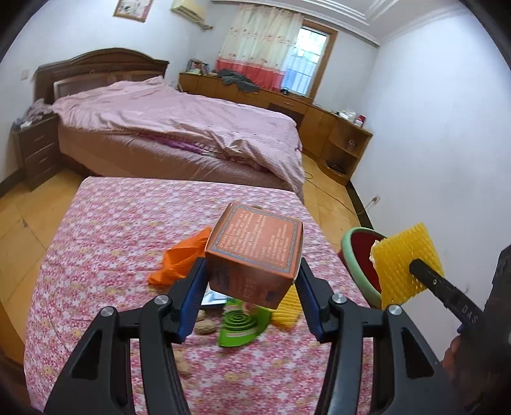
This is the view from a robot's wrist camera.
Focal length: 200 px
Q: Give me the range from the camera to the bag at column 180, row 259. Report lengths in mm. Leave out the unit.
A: 236
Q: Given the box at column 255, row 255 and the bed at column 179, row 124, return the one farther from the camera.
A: bed
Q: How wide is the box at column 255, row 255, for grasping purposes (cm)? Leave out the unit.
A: 4.8
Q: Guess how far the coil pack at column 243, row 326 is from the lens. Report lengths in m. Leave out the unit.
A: 0.207
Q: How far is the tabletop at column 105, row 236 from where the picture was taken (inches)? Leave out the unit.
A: 10.2
